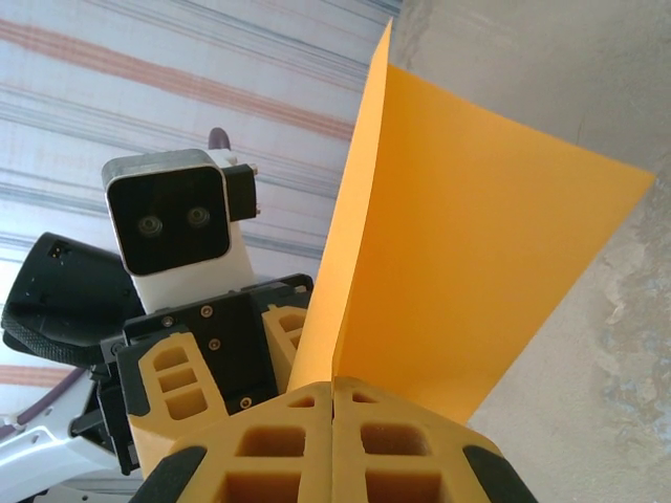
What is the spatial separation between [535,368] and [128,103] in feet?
2.079

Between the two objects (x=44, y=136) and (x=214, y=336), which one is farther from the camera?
(x=44, y=136)

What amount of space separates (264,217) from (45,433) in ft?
1.567

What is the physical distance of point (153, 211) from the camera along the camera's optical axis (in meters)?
0.153

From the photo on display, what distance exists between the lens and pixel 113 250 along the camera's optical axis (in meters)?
0.656

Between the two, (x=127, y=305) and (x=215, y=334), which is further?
(x=127, y=305)

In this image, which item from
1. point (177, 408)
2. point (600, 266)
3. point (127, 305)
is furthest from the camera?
point (600, 266)

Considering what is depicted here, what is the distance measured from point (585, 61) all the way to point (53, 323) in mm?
379

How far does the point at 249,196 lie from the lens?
0.170 meters

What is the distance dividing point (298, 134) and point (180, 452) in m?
0.668

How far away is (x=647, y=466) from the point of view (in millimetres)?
212

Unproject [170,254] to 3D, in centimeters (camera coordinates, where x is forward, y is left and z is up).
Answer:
(16.5, 6.5, -0.2)

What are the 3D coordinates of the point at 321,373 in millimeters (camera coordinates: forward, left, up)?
(104, 3, -31)

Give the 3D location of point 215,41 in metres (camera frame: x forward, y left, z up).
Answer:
(0.625, 0.179, 0.317)

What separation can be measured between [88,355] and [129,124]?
49.4cm

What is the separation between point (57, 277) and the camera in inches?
8.31

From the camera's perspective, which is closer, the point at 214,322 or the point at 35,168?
the point at 214,322

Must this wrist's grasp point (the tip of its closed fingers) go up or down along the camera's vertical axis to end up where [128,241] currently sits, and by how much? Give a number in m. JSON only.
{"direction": "up", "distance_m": 0.037}

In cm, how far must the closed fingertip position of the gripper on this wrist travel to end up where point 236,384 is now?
9.9

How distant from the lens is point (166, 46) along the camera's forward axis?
2.002ft

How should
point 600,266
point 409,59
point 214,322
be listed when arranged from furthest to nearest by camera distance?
point 409,59, point 600,266, point 214,322

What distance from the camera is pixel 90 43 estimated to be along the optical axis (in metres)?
0.585

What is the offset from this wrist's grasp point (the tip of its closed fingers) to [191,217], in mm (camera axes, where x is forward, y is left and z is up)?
(68, 56, 46)

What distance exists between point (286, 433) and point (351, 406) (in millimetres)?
13

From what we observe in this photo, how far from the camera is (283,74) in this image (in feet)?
2.173

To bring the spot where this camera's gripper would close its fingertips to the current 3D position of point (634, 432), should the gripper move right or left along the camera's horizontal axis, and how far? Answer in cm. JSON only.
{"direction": "right", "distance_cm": 16.1}

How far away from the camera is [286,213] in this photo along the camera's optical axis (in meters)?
0.720
